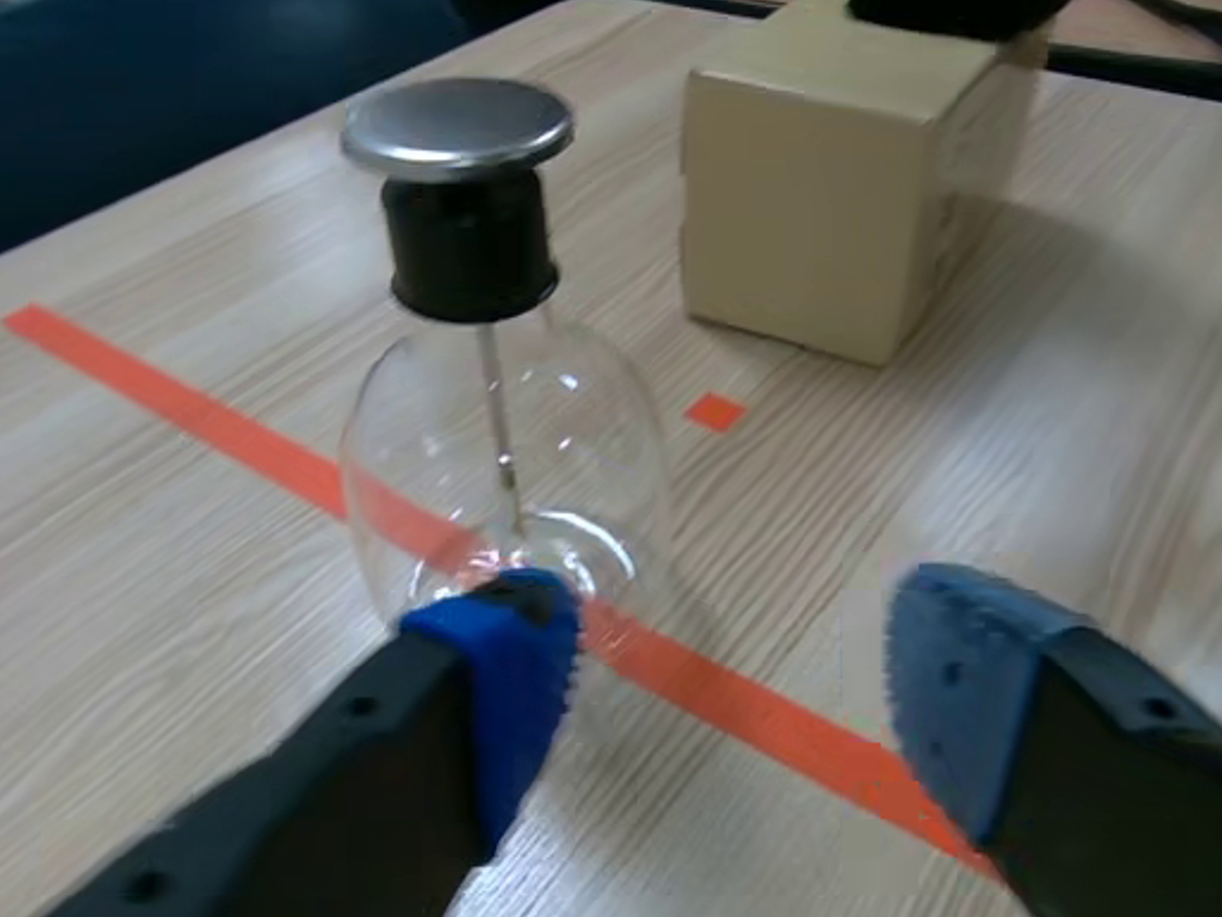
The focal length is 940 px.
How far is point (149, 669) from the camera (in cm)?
29.4
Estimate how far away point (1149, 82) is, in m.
0.609
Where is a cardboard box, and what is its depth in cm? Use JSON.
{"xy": [850, 146], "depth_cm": 33.6}
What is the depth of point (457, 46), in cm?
68.9
